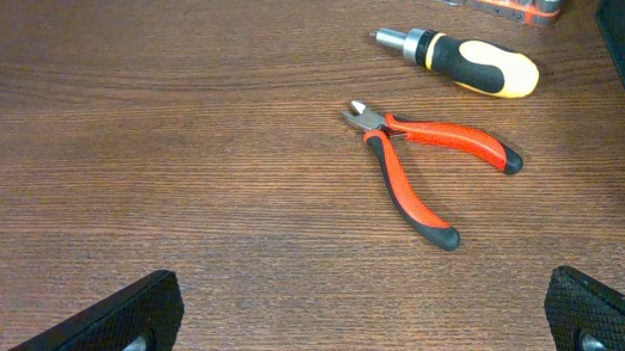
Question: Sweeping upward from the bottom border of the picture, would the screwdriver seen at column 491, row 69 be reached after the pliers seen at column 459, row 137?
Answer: Yes.

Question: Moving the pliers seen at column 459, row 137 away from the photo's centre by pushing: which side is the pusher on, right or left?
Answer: Left.

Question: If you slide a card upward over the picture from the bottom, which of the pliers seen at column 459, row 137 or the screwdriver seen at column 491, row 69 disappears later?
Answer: The screwdriver.

